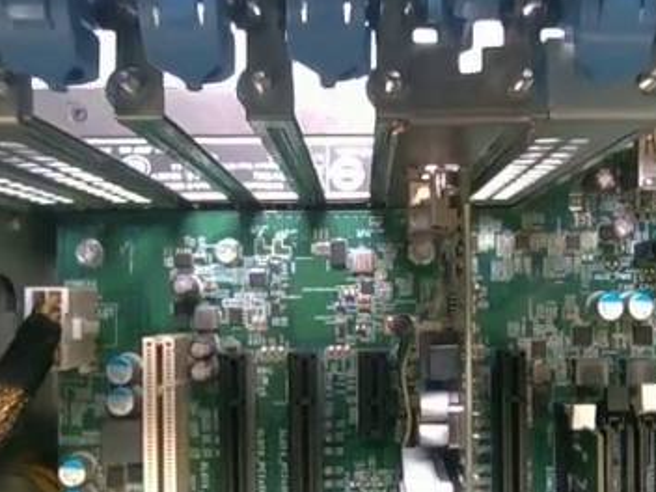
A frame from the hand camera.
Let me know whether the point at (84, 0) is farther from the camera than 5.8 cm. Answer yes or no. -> yes
